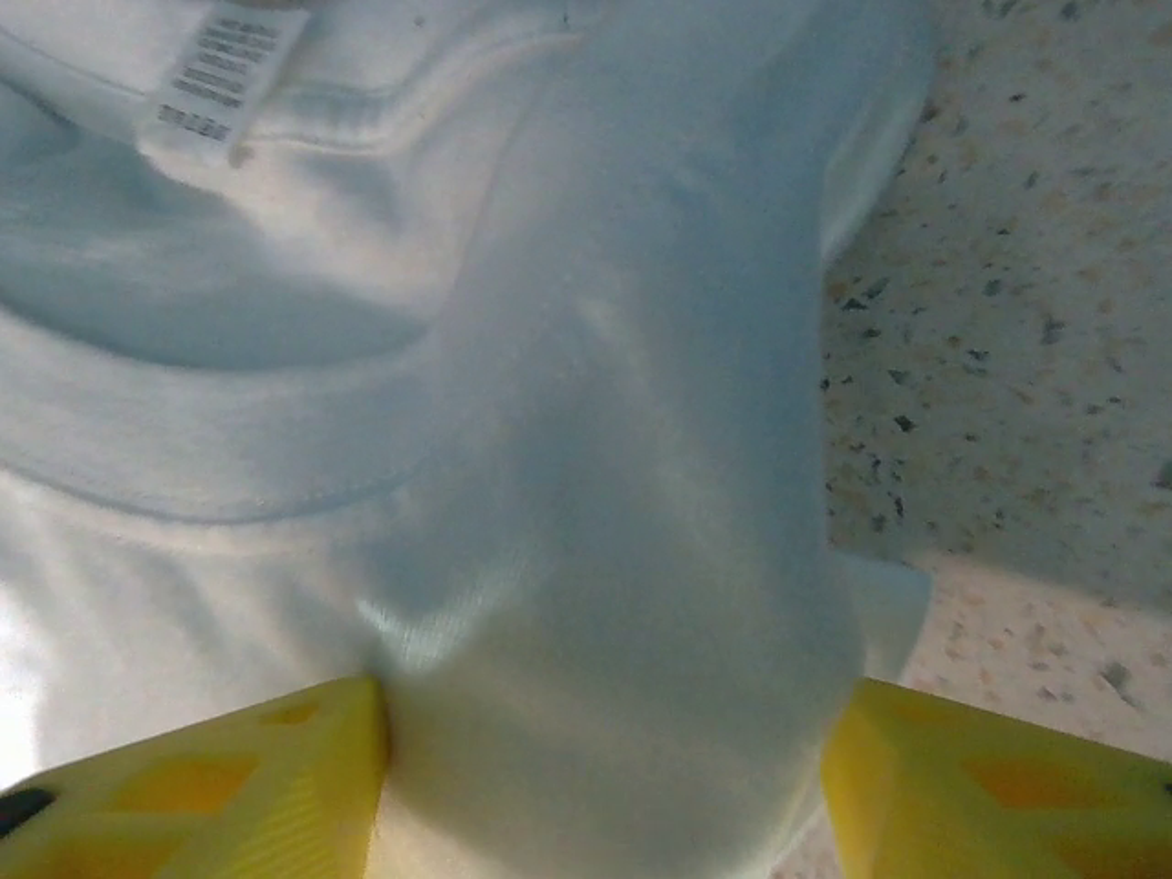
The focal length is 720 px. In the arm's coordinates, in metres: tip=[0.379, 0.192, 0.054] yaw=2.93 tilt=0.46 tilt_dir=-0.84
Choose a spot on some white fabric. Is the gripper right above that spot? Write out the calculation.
White fabric: at (429, 398)
Going straight down, the gripper lands at: (599, 713)
Error right in the image ≈ -0.026 m
Error up in the image ≈ 0.039 m
Image right, in the arm's axes = (cos(yaw), sin(yaw)) = (cos(2.93), sin(2.93)) = (-0.978, 0.210)
Image up, in the arm's axes = (-sin(yaw), cos(yaw)) = (-0.210, -0.978)
Move = error right · image right + error up · image up = -0.026 · (-0.978, 0.210) + 0.039 · (-0.210, -0.978) = (0.017, -0.044) m
New position = tip + move = (0.379, 0.192) + (0.017, -0.044) = (0.396, 0.148) m
Length of the move = √(0.017² + (-0.044)²) = 0.047 m
Lined up (within 0.02 m)? 0.047 ≥ 0.02, so no
